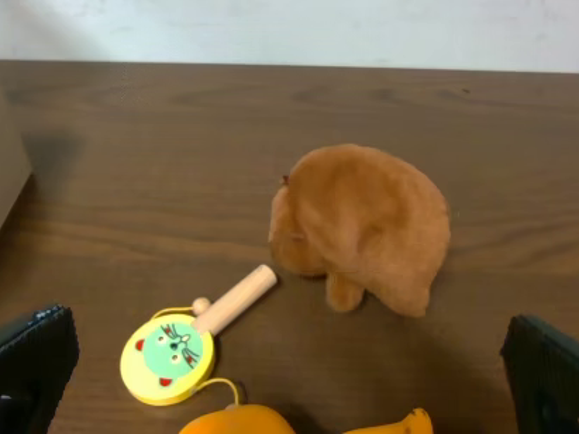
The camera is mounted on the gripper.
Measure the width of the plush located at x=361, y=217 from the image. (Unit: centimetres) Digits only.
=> 10.6
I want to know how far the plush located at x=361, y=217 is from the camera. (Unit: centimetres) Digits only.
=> 24.6
